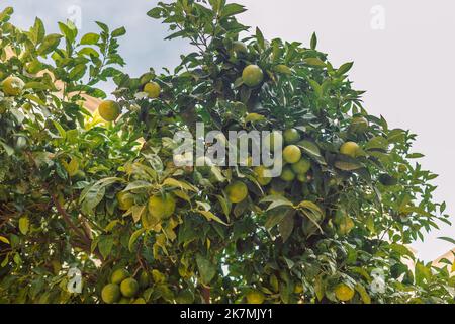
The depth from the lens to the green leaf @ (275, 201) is 170 centimeters.
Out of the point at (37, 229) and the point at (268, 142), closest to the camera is the point at (268, 142).
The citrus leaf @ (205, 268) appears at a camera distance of 186 centimeters.
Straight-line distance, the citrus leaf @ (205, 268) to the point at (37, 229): 79 centimeters.
